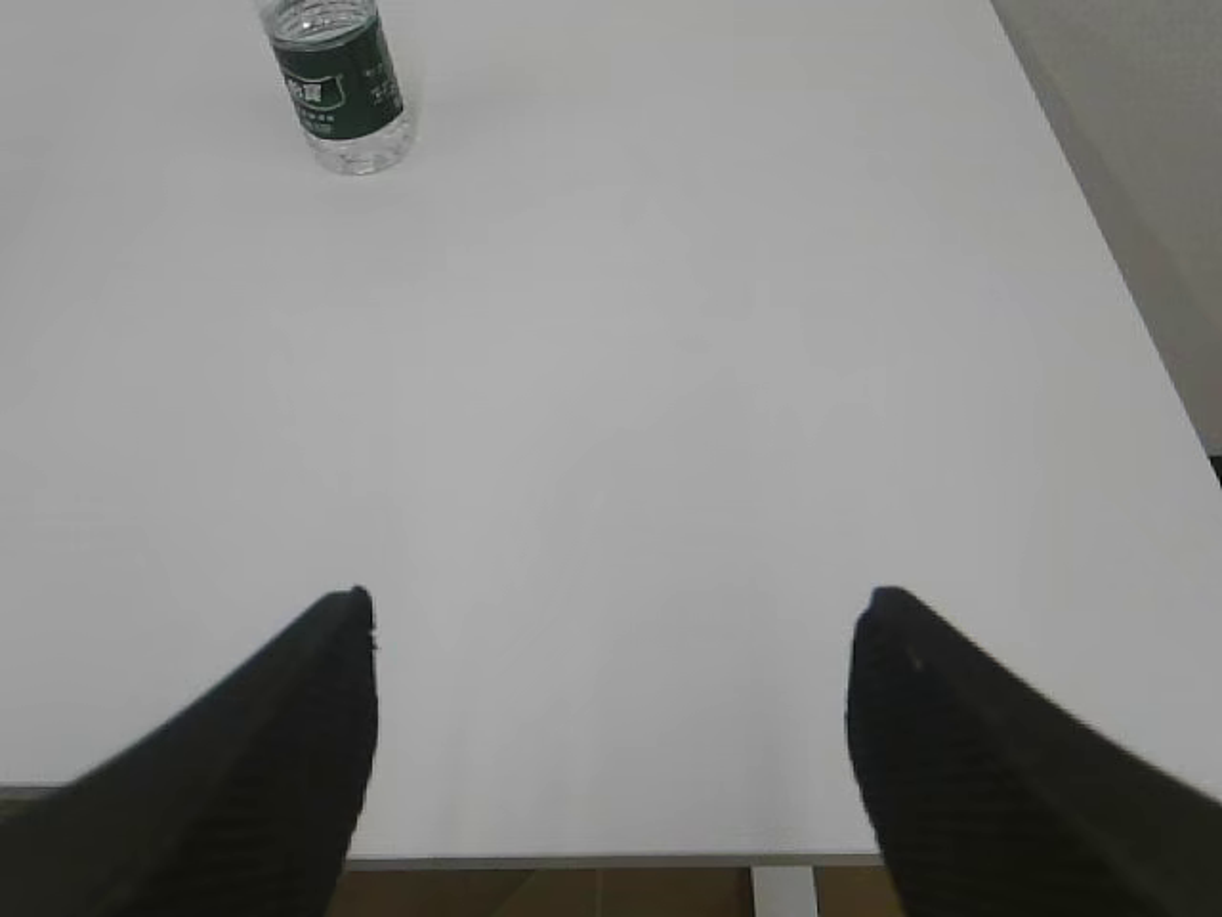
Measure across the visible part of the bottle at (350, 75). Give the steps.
Actual span ≈ 5.8 cm
Endpoints: (288, 95), (392, 63)
Span in pixels = sqrt((392 - 288)^2 + (95 - 63)^2) = 109 px
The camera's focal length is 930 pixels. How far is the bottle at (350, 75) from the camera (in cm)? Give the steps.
Distance = focal length * actual span / span in pixels = 930 * 5.8 / 109 = 49.5 cm
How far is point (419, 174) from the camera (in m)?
0.539
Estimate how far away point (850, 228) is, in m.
0.500
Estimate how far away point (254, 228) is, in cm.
51.3
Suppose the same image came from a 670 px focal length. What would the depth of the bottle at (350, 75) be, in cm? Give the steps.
Distance = focal length * actual span / span in pixels = 670 * 5.8 / 109 = 35.7 cm
